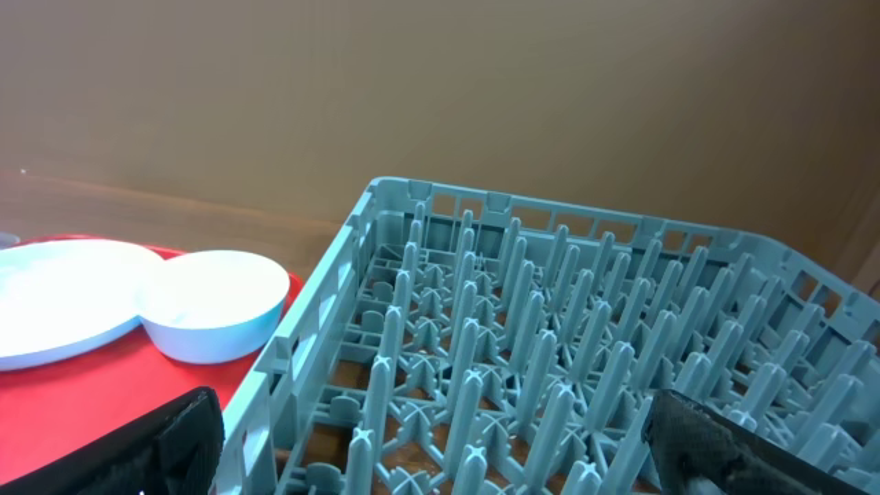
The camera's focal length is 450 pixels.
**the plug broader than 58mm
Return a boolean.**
Not in frame

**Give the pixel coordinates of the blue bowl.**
<213, 305>

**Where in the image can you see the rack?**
<578, 359>

